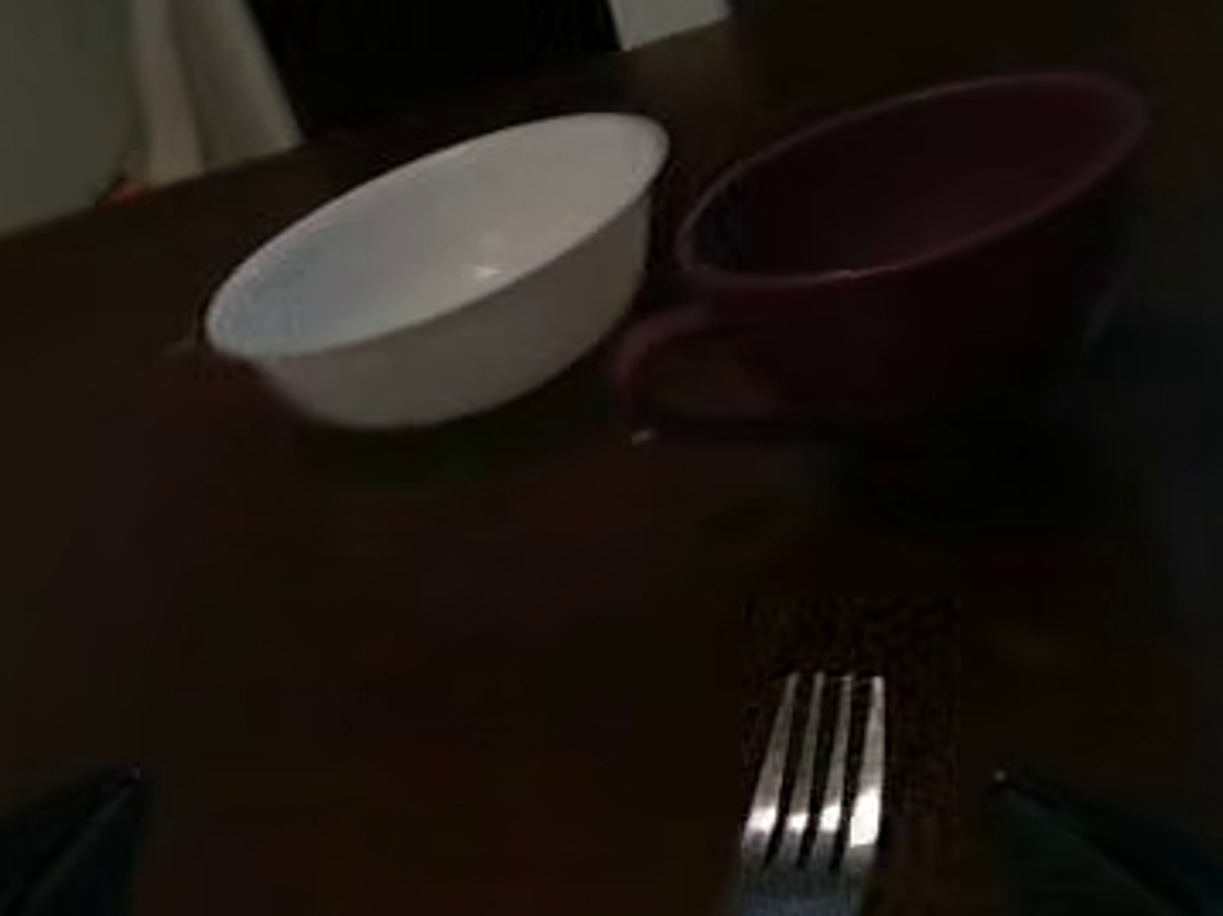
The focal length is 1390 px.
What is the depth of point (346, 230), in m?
0.49
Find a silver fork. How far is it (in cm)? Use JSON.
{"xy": [811, 832], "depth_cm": 24.0}
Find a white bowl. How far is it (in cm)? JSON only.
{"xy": [333, 302], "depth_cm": 48.1}
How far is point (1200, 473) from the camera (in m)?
0.27
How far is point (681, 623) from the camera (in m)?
0.30
